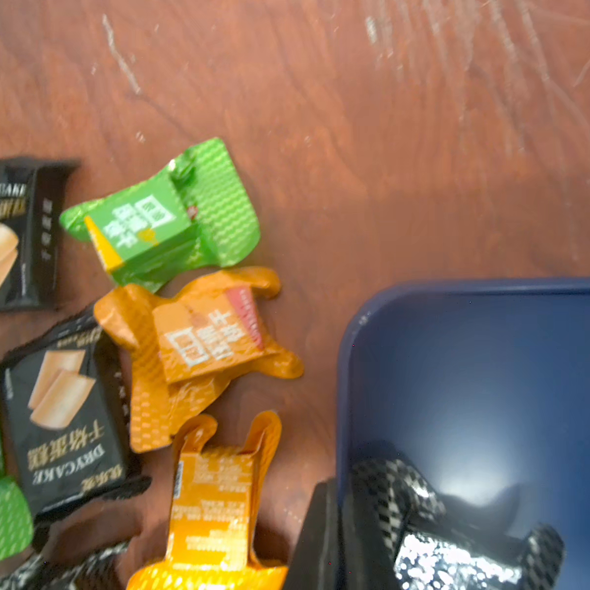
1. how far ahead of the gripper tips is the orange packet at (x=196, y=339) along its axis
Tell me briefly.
Roughly 5.9 cm ahead of the tips.
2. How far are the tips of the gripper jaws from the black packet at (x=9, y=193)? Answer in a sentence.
The black packet at (x=9, y=193) is 20.3 cm away.
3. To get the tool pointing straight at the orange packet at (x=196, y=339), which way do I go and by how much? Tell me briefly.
6.3 cm left and 1.0 cm up in the gripper's frame.
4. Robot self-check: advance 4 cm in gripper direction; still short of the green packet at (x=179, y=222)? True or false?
true
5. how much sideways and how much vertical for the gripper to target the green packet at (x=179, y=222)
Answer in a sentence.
Go 7.7 cm left and 4.9 cm up.
